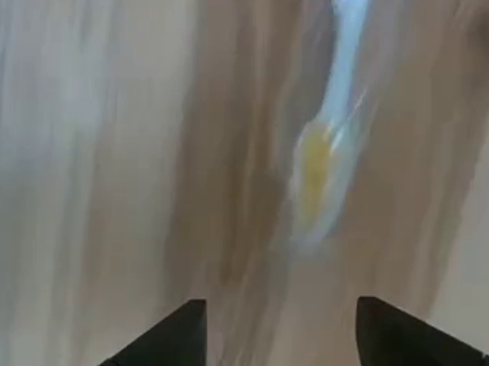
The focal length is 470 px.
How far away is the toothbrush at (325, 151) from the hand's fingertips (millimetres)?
41
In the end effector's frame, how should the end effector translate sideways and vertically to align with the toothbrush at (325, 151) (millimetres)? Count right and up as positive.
(11, 32)
